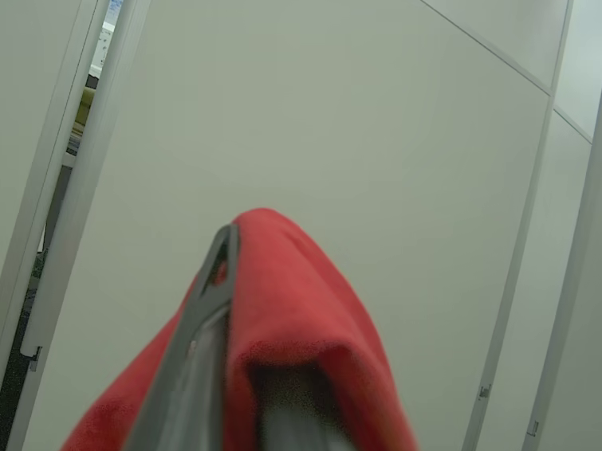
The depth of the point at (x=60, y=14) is 43 centimetres.
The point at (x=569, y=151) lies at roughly 104 centimetres from the camera.
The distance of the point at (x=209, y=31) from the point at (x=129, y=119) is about 17 centimetres.
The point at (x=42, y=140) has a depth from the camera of 45 centimetres.
